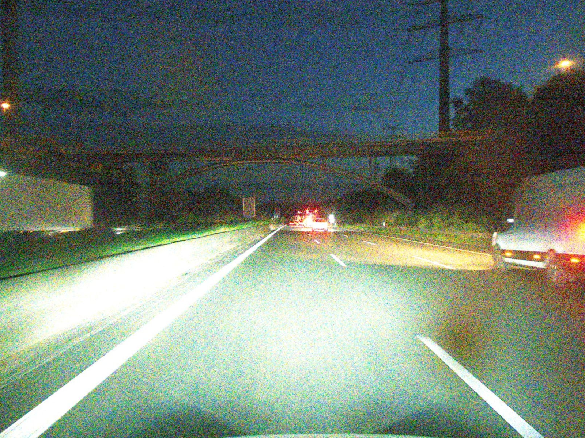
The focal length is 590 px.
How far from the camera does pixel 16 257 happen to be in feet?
23.0

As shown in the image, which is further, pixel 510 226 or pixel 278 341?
pixel 510 226

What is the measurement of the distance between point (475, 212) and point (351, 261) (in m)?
32.5

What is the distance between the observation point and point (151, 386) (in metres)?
5.40

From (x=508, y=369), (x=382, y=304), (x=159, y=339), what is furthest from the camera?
(x=382, y=304)

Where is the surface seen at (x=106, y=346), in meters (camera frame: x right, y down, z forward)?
(-2.17, 1.43, 6.97)

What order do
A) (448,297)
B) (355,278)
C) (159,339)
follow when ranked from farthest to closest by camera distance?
(355,278)
(448,297)
(159,339)

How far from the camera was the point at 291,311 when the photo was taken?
9.67m

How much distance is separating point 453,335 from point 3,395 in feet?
17.4

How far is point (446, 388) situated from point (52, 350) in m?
4.35

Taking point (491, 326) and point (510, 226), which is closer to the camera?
point (491, 326)

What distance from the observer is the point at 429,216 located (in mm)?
62404

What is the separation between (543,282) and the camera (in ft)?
48.4

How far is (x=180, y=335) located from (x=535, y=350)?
14.4 feet

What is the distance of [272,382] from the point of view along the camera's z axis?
5572 mm

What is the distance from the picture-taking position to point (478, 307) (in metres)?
10.2

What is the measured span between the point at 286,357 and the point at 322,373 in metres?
0.74

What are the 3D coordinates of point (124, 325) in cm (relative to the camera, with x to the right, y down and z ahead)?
(-239, 144, 846)

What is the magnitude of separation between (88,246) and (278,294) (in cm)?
369

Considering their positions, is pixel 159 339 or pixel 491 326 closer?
pixel 159 339

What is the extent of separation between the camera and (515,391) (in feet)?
17.3

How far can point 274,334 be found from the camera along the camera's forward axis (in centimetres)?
773

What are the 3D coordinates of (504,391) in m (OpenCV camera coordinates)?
(1.90, 1.48, 5.27)
